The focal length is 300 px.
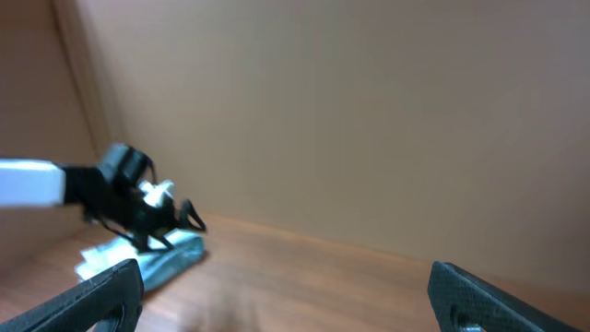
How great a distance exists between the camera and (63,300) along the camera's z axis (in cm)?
6.5

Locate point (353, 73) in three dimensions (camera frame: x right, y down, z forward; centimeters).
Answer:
(12.7, -19.0, 62.0)

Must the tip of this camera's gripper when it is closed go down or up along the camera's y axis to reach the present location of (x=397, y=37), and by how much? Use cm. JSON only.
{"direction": "up", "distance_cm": 27.4}

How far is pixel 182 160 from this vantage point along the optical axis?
0.964 m

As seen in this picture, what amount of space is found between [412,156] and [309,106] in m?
0.254

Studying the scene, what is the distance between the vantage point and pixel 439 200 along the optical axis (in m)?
0.656

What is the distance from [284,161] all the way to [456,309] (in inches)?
28.25

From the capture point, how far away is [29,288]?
734 mm

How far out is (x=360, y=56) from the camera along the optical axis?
60.0 centimetres

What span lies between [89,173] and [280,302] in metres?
0.448

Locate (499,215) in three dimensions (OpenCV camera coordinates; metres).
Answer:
(0.428, 0.104, 0.612)

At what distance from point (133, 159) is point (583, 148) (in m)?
0.776

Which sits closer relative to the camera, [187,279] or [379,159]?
[379,159]

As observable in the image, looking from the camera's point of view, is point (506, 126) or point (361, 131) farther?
point (361, 131)

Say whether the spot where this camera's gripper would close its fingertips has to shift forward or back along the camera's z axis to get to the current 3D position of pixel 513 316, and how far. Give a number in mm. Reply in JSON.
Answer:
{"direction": "back", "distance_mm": 33}

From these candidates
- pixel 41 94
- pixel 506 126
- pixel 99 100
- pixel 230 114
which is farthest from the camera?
pixel 99 100

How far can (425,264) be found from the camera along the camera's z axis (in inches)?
28.61

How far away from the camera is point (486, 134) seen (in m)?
0.561

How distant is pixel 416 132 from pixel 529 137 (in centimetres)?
19.1

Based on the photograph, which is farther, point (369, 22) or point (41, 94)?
point (41, 94)

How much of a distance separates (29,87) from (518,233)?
1.293m

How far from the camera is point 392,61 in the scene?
0.579 metres

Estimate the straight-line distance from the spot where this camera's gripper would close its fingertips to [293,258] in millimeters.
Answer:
716

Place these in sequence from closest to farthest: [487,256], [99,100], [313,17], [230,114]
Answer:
[313,17], [487,256], [230,114], [99,100]

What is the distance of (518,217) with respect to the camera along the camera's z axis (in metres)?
0.598

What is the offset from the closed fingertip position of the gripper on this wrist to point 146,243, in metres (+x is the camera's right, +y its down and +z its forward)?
(-0.282, 0.118, 0.479)

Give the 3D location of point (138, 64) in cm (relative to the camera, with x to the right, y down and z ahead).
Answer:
(-45.0, -29.5, 87.1)
